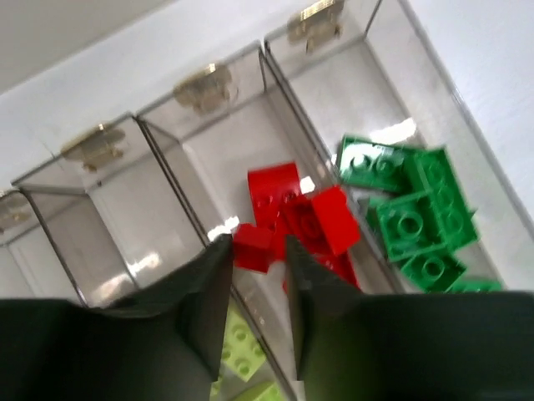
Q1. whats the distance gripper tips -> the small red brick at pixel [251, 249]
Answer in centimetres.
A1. 0.6 centimeters

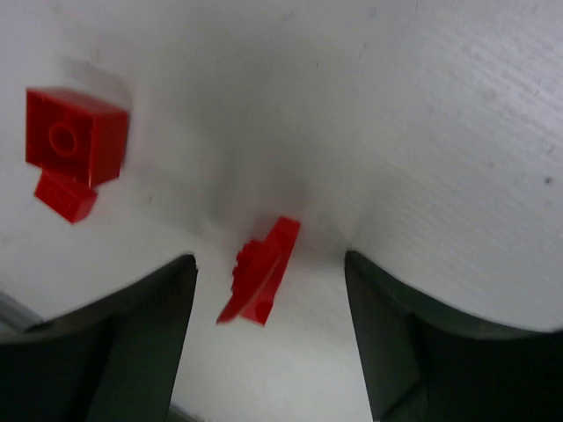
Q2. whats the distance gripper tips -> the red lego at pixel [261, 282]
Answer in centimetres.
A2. 1.9 centimeters

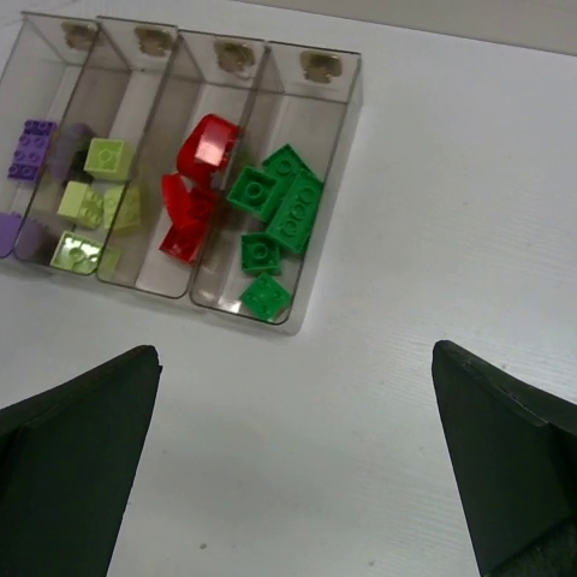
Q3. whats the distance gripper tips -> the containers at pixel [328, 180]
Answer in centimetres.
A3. 27.3 centimeters

